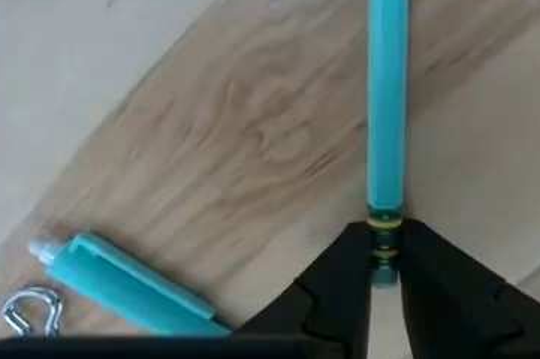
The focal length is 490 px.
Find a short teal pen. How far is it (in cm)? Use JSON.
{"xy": [87, 262], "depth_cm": 11.5}
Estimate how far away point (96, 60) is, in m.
0.107
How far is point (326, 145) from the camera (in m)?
0.108
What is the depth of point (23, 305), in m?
0.128
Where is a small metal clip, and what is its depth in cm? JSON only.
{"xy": [39, 292], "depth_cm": 12.5}
